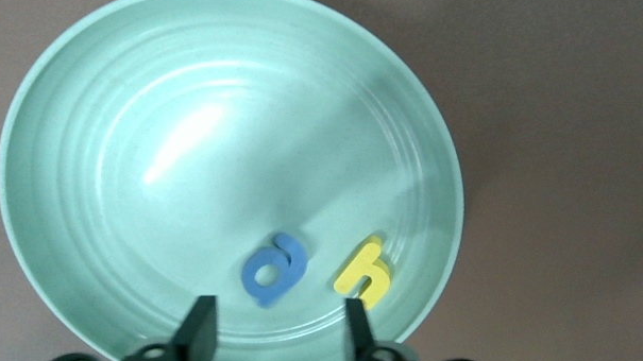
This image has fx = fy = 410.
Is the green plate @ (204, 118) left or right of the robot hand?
I'm going with left.
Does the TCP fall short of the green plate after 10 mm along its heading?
Yep.
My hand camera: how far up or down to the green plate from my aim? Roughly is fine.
86 mm up relative to the gripper axis.
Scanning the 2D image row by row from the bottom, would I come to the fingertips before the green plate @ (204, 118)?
Yep.
